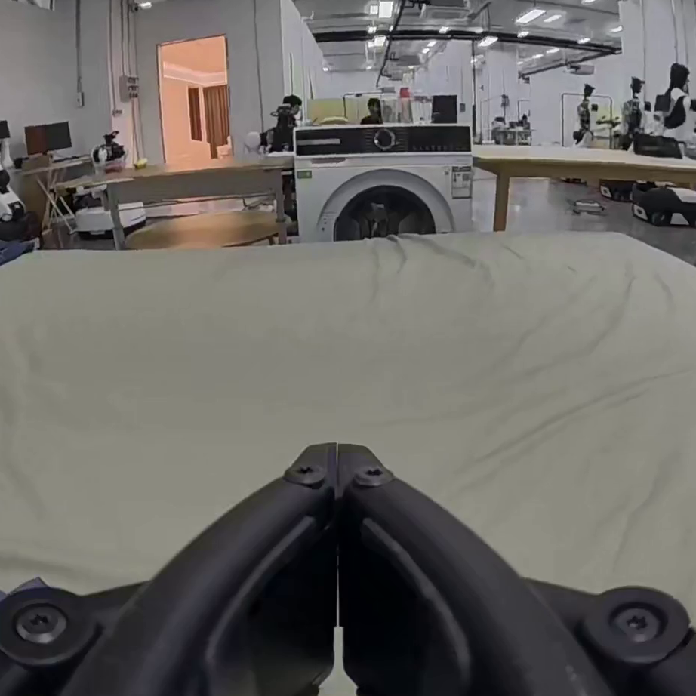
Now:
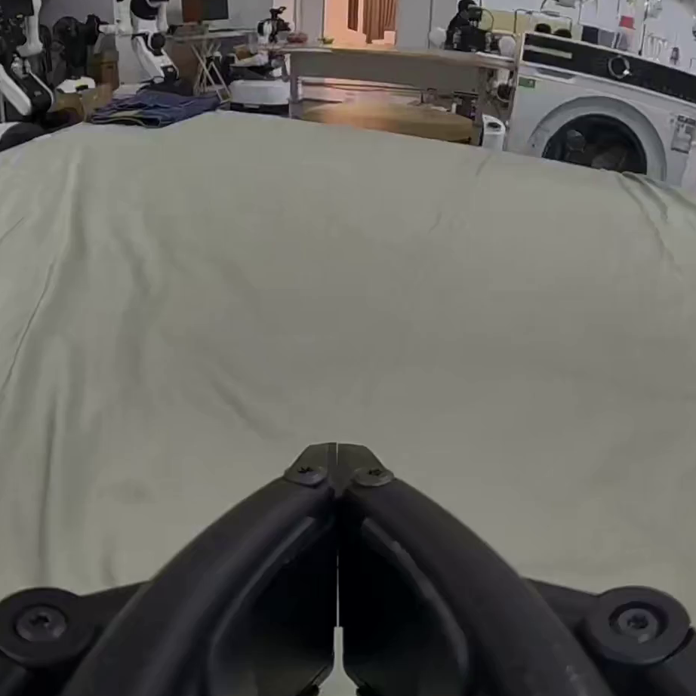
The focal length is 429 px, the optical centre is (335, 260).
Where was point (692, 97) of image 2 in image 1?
[463, 147]
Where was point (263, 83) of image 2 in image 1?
[100, 210]
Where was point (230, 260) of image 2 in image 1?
[0, 382]
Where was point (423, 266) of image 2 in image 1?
[132, 366]
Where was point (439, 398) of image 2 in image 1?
[103, 459]
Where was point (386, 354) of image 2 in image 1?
[78, 433]
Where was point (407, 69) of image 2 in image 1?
[213, 181]
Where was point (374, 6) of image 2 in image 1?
[214, 113]
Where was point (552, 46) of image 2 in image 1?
[321, 136]
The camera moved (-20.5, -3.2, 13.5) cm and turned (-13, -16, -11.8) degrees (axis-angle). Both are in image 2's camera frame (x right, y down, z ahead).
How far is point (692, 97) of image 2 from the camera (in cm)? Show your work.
Match in image 1: (463, 147)
Lens distortion: too large to triangulate
Depth ~ 92.0 cm
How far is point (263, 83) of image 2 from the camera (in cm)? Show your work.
Match in image 1: (100, 210)
Lens distortion: too large to triangulate
Depth ~ 366.8 cm
